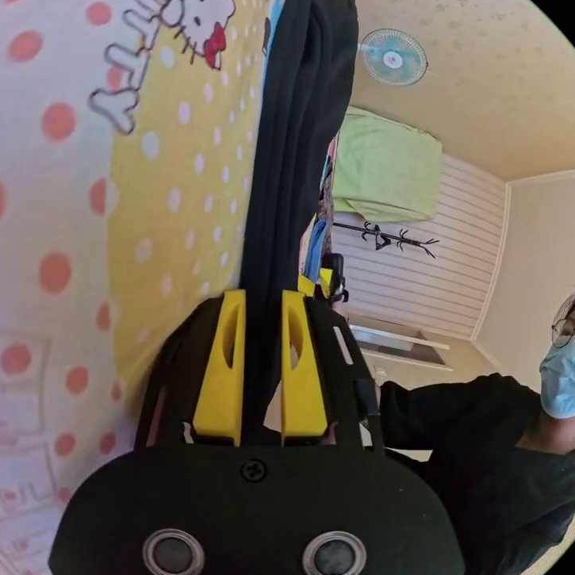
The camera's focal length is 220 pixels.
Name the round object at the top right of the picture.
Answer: an electric fan
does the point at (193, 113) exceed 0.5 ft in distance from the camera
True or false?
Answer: False.
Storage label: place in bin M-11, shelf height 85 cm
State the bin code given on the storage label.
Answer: The bin code is M-11.
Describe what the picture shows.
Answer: A gripper with yellow fingers is closing around dark folded fabric on a Hello Kitty bedspread, while a person in a face mask and black top is at the right.
